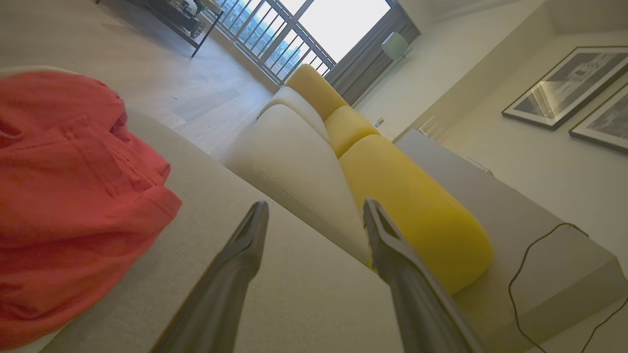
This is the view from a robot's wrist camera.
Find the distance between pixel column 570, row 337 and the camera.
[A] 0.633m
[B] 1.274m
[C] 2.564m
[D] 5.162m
A
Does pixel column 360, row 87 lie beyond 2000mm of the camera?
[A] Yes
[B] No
A
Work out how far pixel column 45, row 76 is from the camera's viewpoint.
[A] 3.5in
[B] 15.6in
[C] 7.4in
C
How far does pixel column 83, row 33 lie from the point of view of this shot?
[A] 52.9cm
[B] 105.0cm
B
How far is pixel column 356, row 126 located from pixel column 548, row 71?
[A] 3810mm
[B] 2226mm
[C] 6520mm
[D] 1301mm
D
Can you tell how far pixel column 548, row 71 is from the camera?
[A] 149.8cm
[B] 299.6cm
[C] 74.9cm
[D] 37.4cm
A
